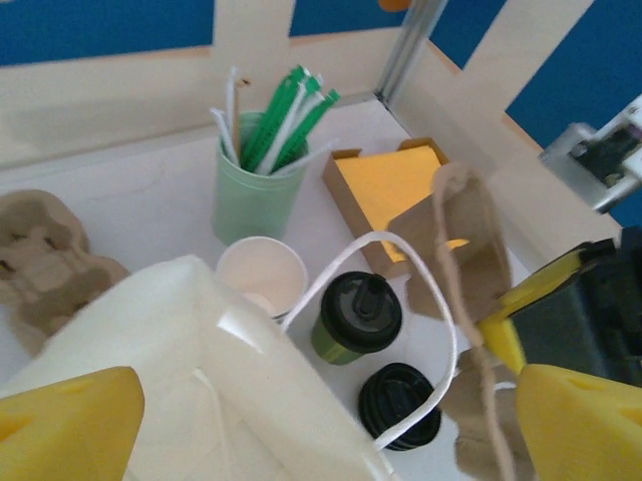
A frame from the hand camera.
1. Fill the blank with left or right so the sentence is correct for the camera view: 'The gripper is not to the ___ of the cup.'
left
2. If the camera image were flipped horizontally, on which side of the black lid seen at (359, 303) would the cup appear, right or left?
right
